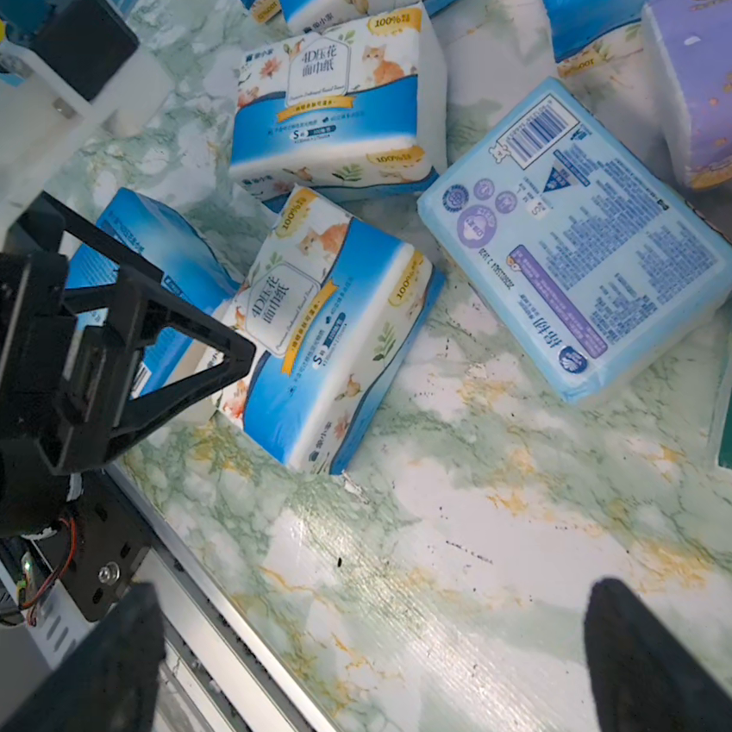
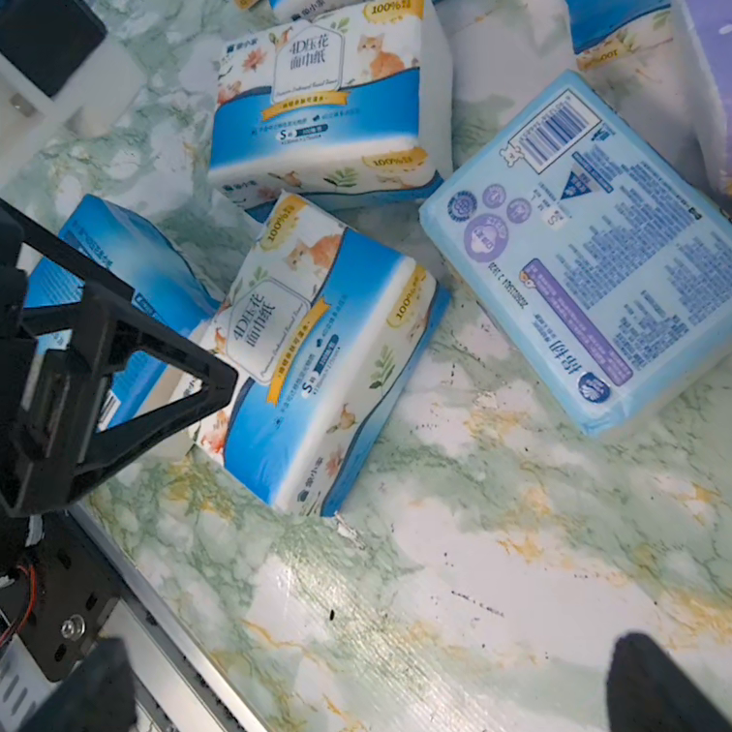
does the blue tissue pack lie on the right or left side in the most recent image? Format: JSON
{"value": "right"}
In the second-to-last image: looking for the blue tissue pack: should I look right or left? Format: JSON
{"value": "right"}
